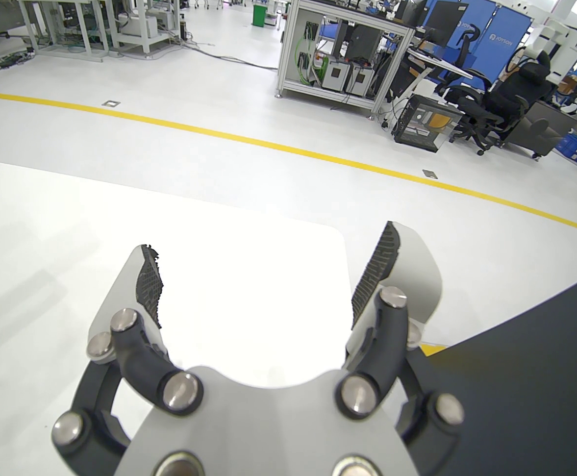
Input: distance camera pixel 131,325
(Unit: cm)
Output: 7.4 centimetres
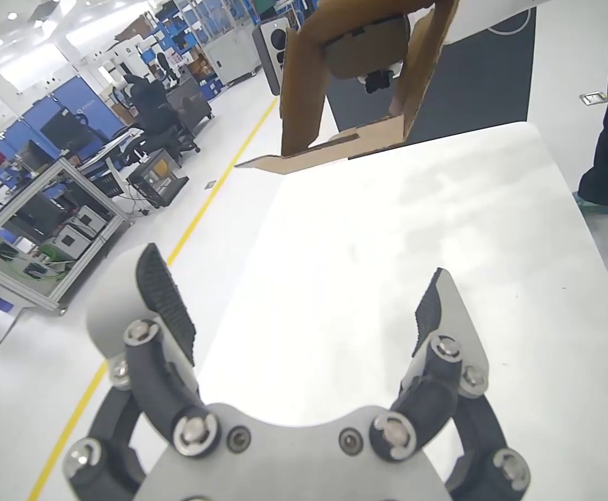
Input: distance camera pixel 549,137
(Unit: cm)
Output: 135.0 centimetres
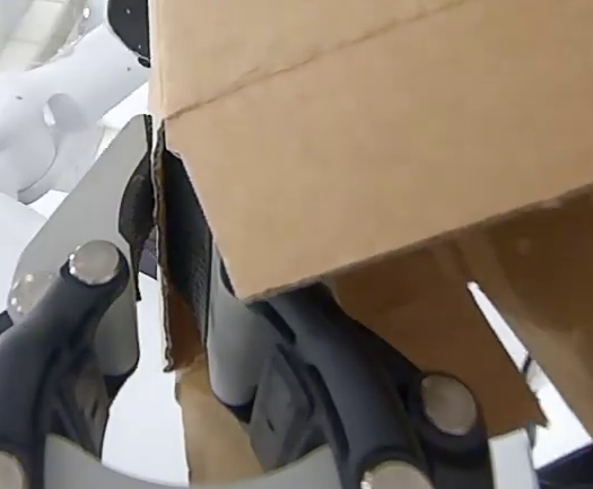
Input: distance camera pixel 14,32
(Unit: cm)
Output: 573.2 centimetres
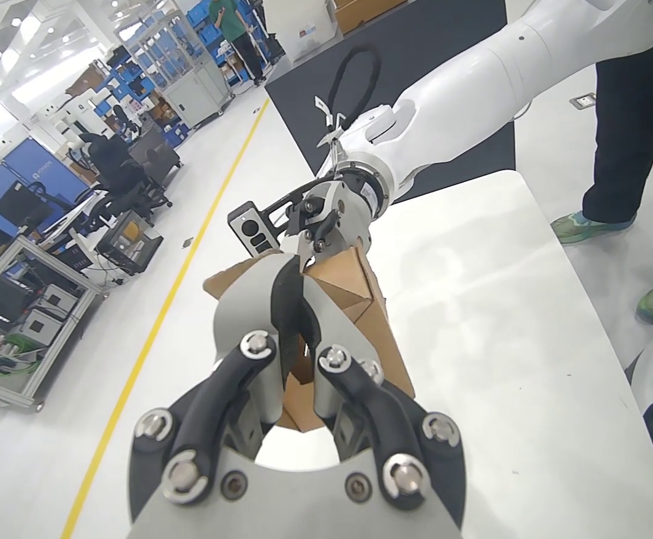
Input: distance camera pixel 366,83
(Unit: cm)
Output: 97.3 centimetres
